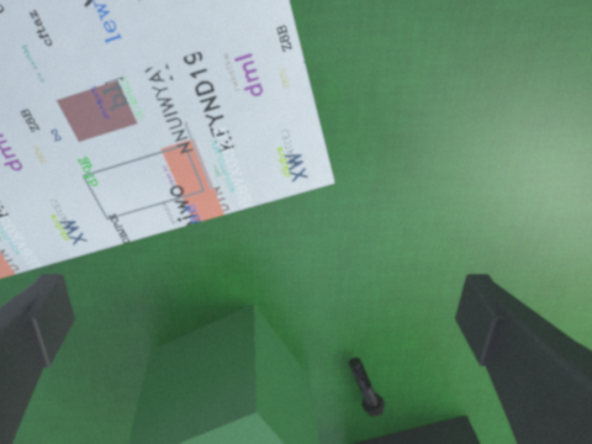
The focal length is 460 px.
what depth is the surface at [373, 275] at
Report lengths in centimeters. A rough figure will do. 19
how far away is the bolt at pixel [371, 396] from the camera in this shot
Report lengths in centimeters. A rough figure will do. 21
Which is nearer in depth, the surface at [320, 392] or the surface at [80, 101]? surface at [80, 101]
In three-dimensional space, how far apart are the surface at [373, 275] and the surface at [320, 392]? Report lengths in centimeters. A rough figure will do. 7
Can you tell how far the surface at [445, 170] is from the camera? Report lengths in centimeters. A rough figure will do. 17
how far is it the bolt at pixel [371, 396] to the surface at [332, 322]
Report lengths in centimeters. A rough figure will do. 4
